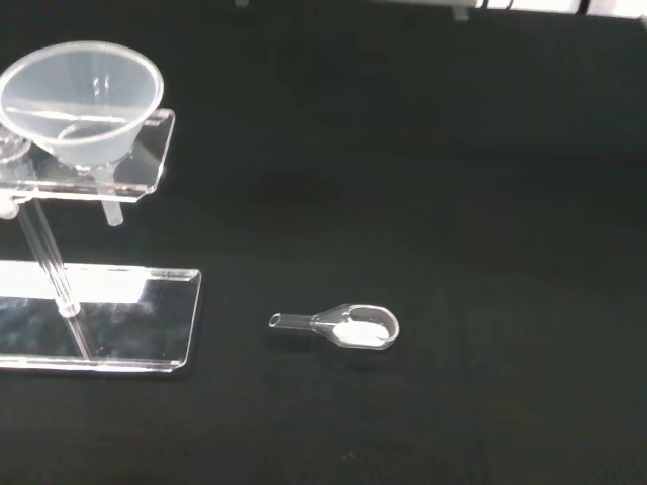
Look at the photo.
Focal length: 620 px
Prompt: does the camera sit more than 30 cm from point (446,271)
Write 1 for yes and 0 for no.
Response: 1

